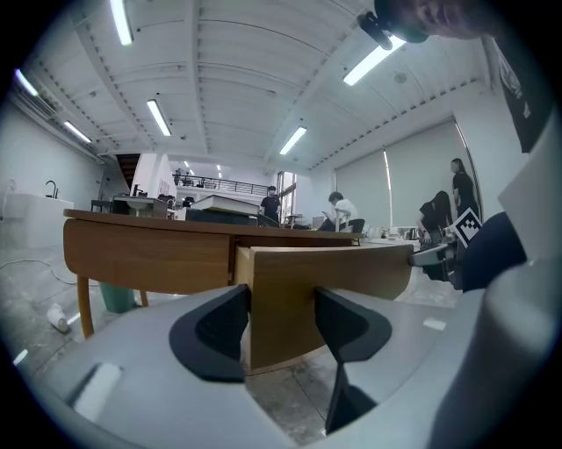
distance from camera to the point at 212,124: 267.3 centimeters.
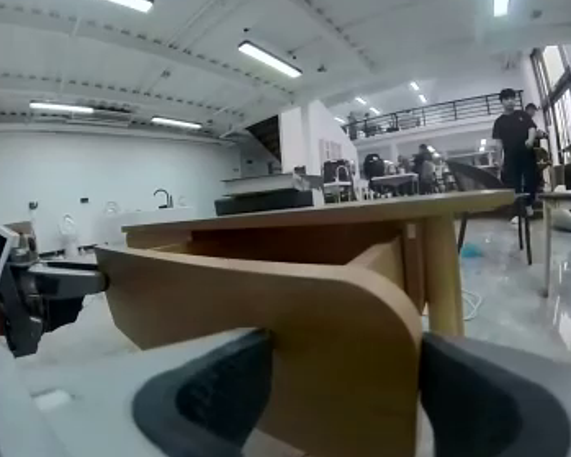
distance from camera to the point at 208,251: 40.8 centimeters.
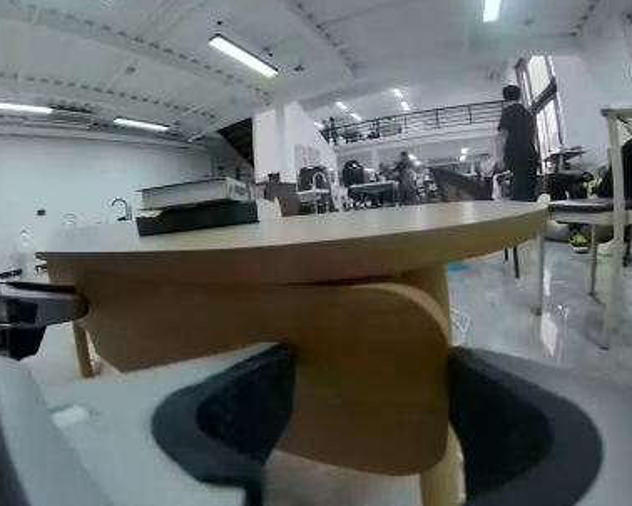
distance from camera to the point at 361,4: 214.9 centimeters.
